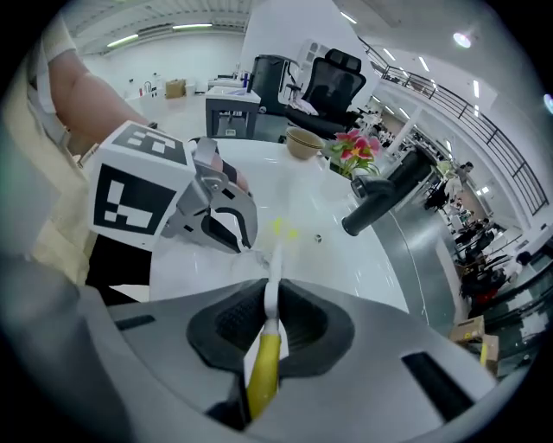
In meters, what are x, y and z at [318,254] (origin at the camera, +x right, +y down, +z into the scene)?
(0.076, 0.070, 0.228)

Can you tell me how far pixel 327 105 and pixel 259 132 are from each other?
3.045ft

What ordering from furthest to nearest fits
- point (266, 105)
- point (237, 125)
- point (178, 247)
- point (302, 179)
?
point (266, 105), point (237, 125), point (302, 179), point (178, 247)

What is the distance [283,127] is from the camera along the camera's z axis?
1.827m

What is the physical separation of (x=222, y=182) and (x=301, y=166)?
0.276m

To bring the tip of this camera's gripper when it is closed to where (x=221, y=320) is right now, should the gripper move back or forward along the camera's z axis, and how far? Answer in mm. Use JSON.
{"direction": "back", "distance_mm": 55}

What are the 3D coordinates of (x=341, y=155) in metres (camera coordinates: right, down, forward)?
(0.110, -0.105, 0.196)

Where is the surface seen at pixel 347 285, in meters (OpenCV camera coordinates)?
(0.122, 0.117, 0.192)

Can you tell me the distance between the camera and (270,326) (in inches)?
3.47

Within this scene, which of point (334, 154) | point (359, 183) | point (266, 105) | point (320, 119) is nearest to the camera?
point (359, 183)

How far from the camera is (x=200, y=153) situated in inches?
4.06

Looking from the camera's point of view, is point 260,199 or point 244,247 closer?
point 244,247

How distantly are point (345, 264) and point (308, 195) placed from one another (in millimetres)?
167

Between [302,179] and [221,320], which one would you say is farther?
[302,179]

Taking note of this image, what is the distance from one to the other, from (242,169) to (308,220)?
0.615 feet

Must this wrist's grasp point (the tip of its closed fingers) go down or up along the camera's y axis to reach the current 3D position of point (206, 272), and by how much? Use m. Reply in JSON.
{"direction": "down", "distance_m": 0.024}

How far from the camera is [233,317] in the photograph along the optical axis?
0.061m

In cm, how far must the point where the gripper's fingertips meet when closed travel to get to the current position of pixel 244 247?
10.0

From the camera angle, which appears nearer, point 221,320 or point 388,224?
point 221,320

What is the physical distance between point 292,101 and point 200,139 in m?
1.178

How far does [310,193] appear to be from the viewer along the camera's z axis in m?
0.297

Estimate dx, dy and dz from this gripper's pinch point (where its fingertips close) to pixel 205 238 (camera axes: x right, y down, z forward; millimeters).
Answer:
(-86, -25, 49)

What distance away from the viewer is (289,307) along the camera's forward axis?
85 millimetres

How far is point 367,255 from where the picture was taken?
0.221m

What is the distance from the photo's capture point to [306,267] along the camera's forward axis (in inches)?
8.39

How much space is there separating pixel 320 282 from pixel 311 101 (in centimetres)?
152.9

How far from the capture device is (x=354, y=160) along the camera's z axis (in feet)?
0.691
